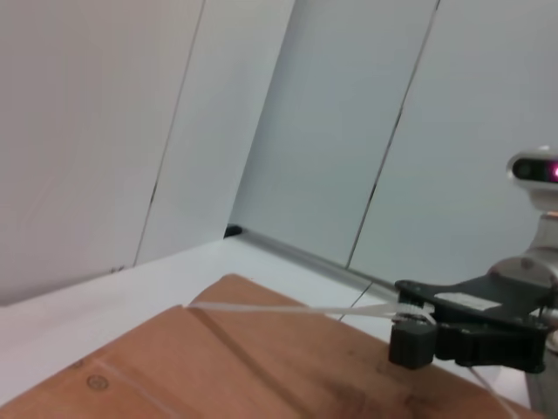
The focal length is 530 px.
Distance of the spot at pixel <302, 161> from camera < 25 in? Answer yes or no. No
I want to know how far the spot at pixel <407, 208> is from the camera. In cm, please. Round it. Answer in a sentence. In camera coordinates, the spot at pixel <407, 208> has a depth of 126 cm.
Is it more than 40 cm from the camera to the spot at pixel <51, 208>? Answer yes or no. Yes
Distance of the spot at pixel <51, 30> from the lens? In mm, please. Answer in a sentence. The distance between the lens and the spot at pixel <51, 30> is 678 mm.
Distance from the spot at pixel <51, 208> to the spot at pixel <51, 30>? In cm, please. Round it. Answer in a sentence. The distance separating the spot at pixel <51, 30> and the spot at pixel <51, 208> is roughly 26 cm.
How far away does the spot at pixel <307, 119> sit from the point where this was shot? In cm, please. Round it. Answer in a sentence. In camera coordinates, the spot at pixel <307, 119> has a depth of 133 cm.
